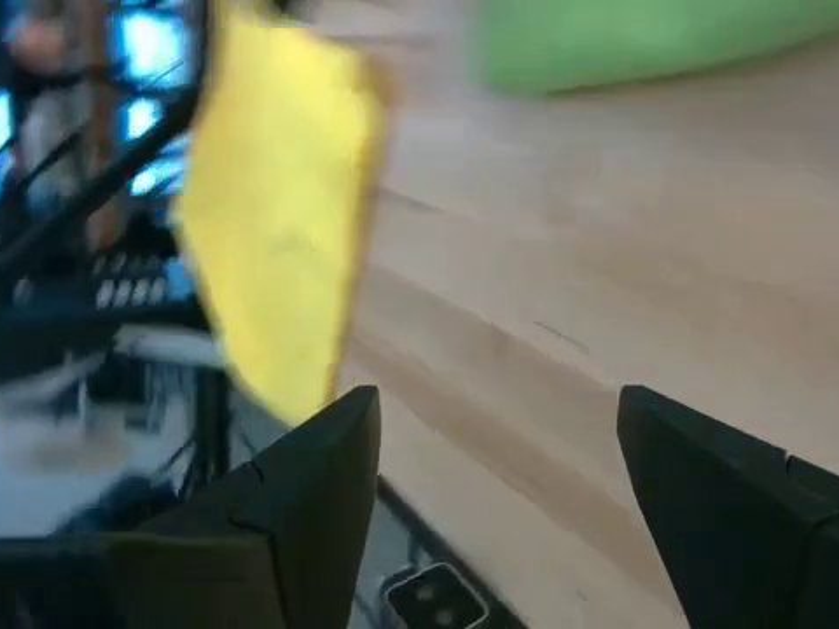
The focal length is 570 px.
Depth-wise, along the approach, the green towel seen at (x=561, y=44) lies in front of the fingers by 16 centimetres.
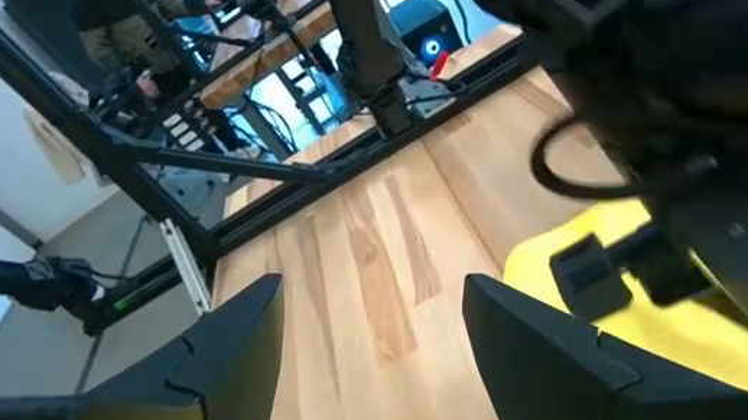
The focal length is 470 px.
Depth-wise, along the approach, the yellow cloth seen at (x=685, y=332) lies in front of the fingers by 18 centimetres.
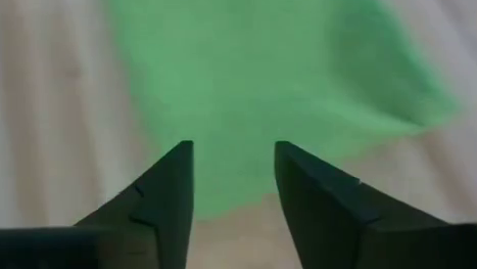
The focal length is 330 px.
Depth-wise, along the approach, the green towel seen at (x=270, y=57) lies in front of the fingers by 10 centimetres.
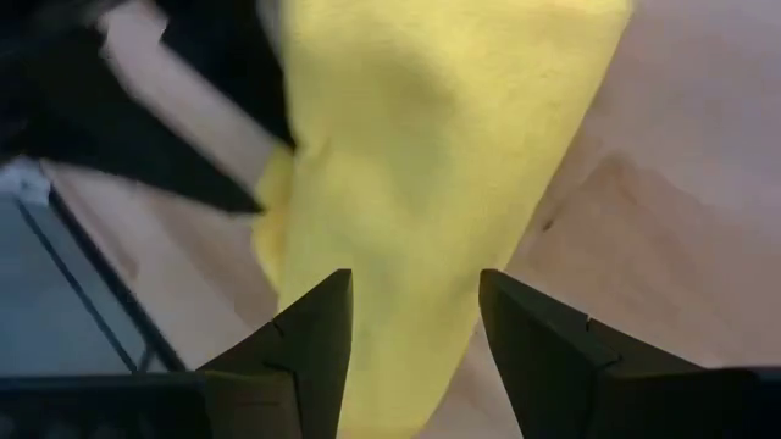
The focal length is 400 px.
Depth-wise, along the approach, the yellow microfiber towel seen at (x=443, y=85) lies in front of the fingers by 3 centimetres.
